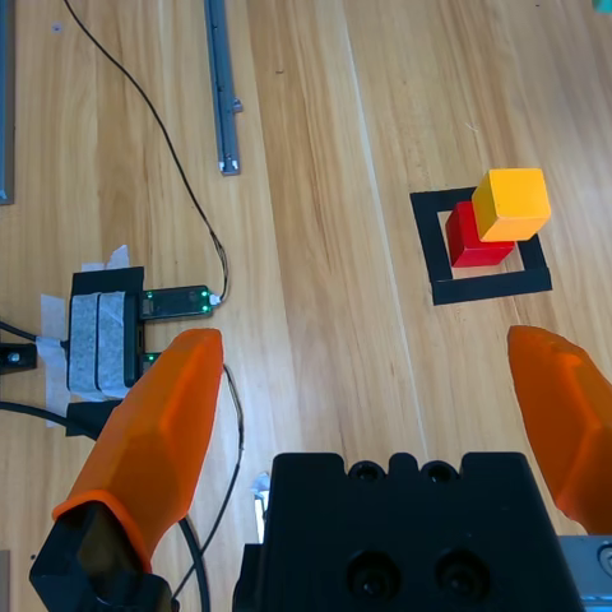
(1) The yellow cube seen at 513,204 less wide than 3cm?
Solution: no
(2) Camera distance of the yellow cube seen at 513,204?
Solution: 34.3cm
